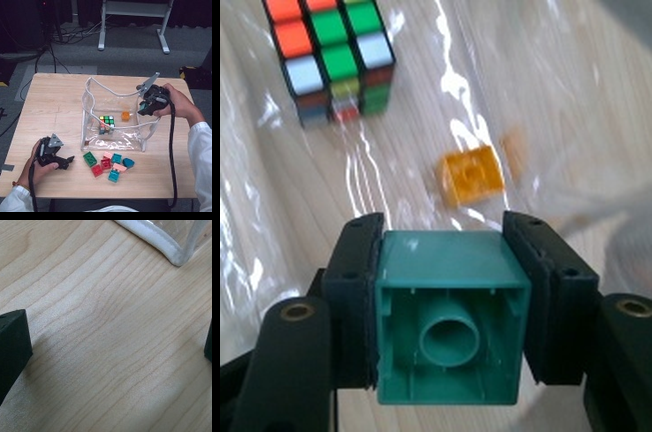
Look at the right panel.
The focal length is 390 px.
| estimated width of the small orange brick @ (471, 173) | 0.037 metres |
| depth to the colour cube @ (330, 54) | 0.192 metres |
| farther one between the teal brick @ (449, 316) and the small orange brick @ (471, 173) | the small orange brick |
